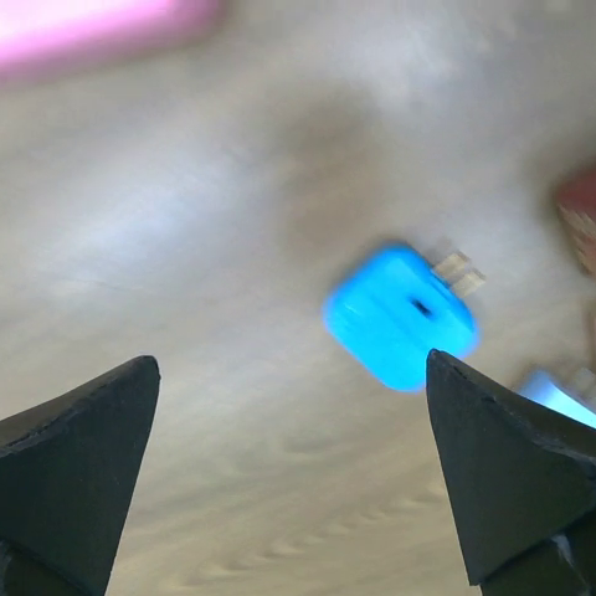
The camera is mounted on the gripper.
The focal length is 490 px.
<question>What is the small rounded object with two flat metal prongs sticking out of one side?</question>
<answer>It looks like a bright blue plug adapter or charger.</answer>
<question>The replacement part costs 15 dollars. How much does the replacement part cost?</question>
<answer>The replacement part costs 15 dollars.</answer>
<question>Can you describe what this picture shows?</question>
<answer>A bright blue plug adapter lies on a wood-grain surface in front of two dark gripper fingers, with a pink object and a few other items partly visible at the edges.</answer>
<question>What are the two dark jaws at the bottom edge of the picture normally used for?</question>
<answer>They are normally used for gripping and picking up objects.</answer>
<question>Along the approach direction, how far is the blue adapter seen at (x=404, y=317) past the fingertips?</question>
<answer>approximately 6.8 centimeters</answer>
